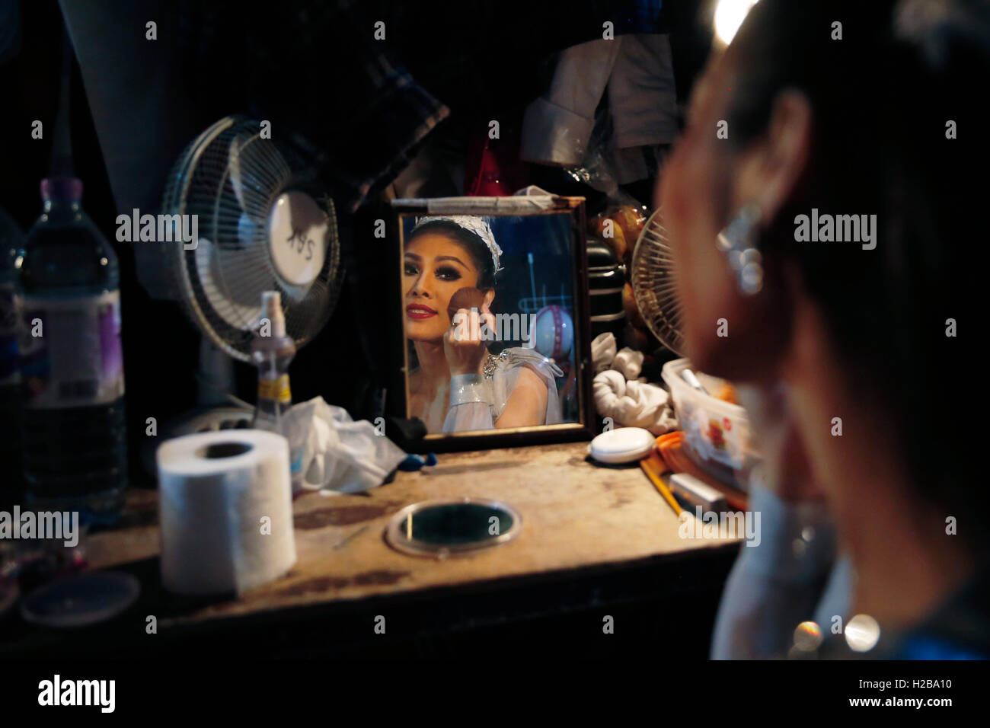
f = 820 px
7.2 inches: is the plastic water bottle at pixel column 71, row 362 wider than that?
Answer:
no
Next: overall length of the plastic water bottle at pixel column 71, row 362. (in inches)
Answer:
roughly 11.1 inches
Width of the toilet paper roll please. (in inches)
Answer:
roughly 3.6 inches
